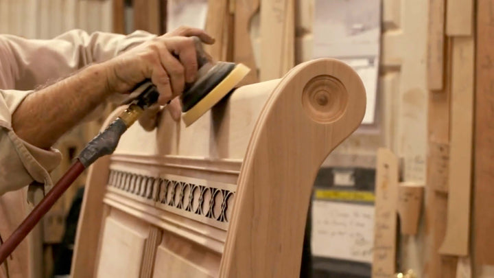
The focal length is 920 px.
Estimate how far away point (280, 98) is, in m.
1.320
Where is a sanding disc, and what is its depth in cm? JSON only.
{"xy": [215, 94], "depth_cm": 152.0}
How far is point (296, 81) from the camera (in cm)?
132.0
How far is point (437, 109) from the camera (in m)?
2.841
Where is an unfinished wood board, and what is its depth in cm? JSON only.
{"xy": [460, 148], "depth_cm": 272.5}
